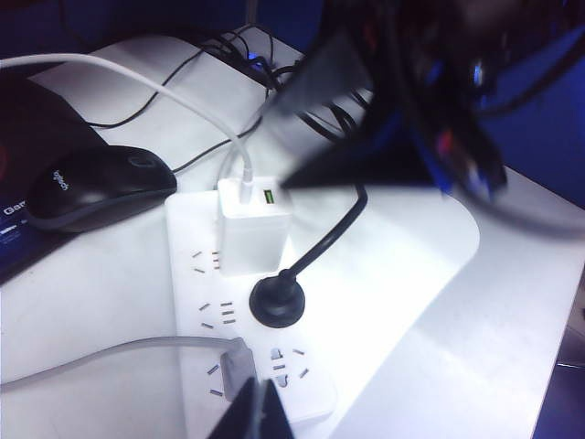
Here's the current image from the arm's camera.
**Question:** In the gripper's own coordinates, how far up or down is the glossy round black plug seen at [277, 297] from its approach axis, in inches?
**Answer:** 3.8 inches down

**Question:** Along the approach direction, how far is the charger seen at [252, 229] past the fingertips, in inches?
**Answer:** Approximately 6.2 inches

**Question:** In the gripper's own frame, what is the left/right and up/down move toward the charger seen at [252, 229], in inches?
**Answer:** 0.9 inches left, 2.0 inches down

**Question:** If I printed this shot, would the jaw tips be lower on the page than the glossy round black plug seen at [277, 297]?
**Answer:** Yes

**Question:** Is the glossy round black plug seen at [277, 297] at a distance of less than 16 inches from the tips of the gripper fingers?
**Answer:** Yes

